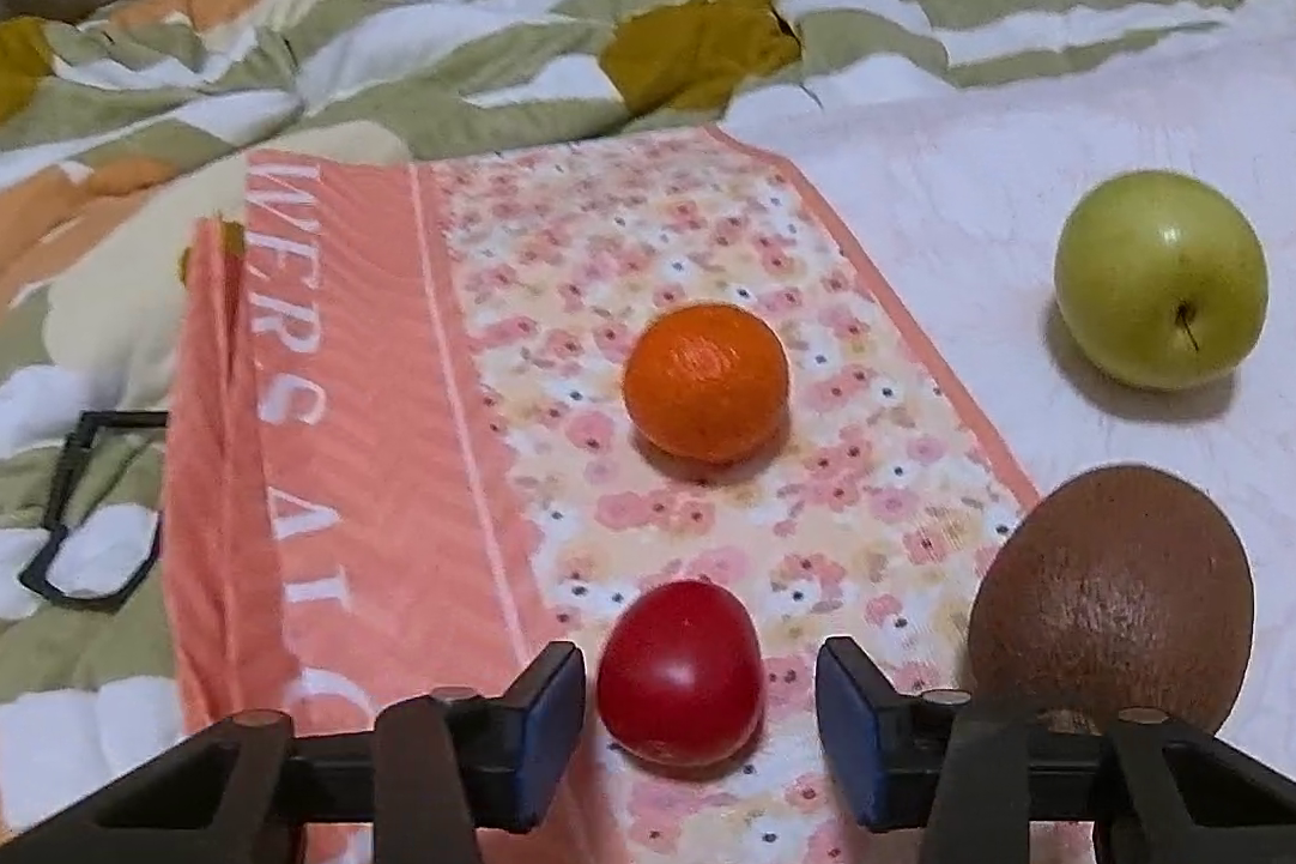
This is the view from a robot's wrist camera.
Q: 5 cm wide hole, the red tomato at pixel <679, 674> pass or not
A: Yes
Q: I'm wondering whether the orange at pixel <706, 382> is less wide than 7 cm.
A: Yes
Q: The green apple at pixel <1161, 278> is how far from the camera in centimeters?
A: Approx. 17.6 cm
Q: What depth does the camera see the red tomato at pixel <679, 674> at in centimeters?
A: Approx. 14.8 cm
Q: What's the depth to the orange at pixel <706, 382> in centimeters?
A: Approx. 18.4 cm
Q: How distant is the brown kiwi at pixel <1113, 598> from the red tomato at pixel <679, 674> in centimeters?
A: Approx. 7.3 cm
